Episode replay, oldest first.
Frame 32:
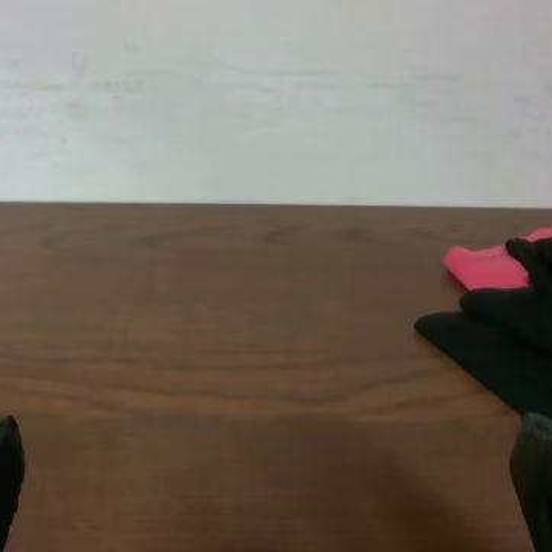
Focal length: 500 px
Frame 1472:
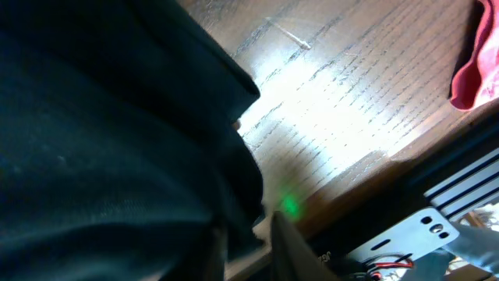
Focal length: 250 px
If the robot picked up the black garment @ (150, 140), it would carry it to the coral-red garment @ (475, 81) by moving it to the right in the frame.
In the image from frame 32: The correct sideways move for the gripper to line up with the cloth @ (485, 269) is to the right.
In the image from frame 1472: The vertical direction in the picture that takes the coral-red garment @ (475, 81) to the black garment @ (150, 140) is down.
